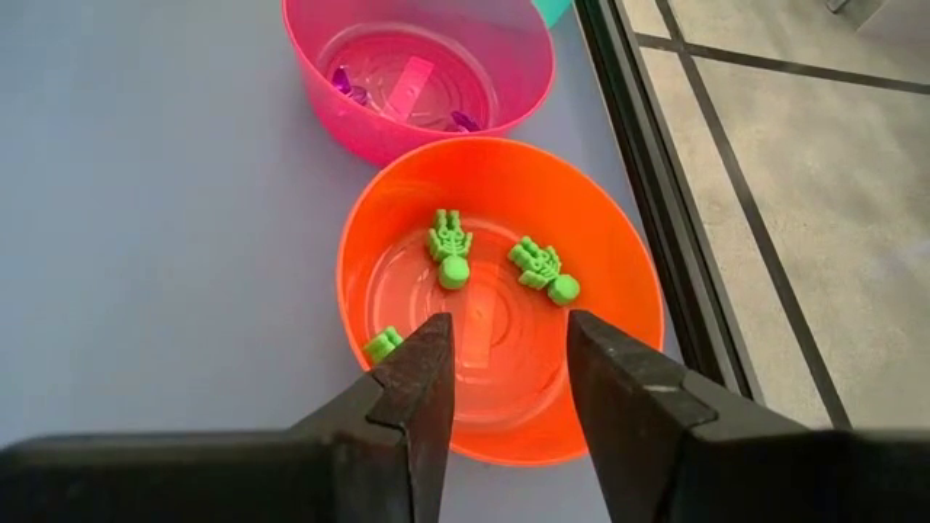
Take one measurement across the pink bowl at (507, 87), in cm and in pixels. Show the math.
True size: about 10.5 cm
Edge pixels: (305, 83), (551, 83)
Apparent size = 551 - 305 = 246 px
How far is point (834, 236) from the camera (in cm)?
159.6
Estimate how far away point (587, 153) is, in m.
0.26
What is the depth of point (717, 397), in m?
0.07
